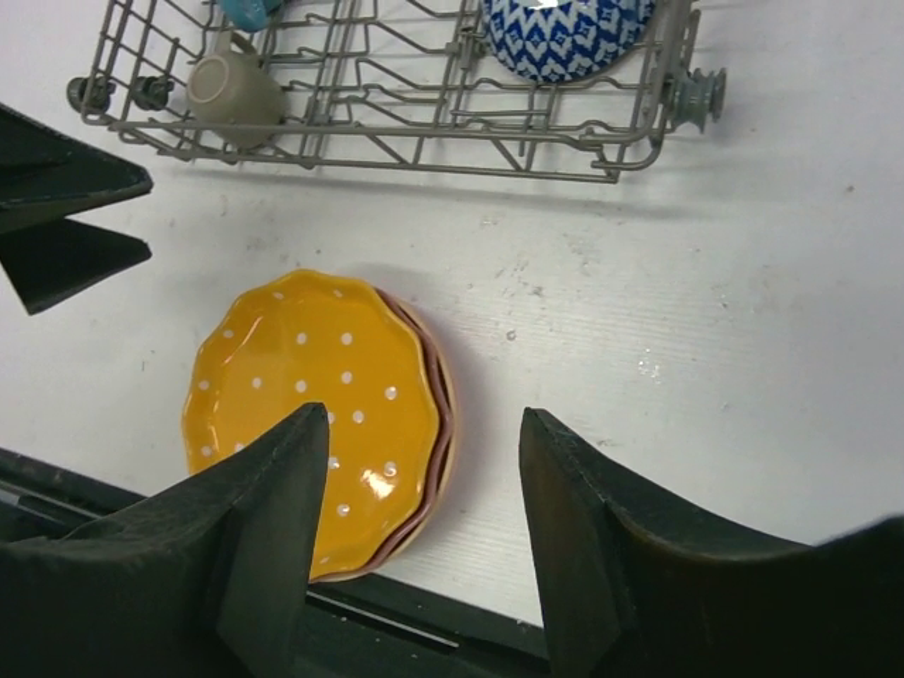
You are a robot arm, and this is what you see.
Operator: Based on the image, should the gripper go right or left to steer clear of the blue-white bowl at 555,38?
Robot: left
Operator: In camera-relative terms, what left/right, up/down and forward/back movement carries the rack at 406,102 to the position of the blue-white bowl at 555,38?
Robot: right: 97 millimetres, up: 7 millimetres, back: 86 millimetres
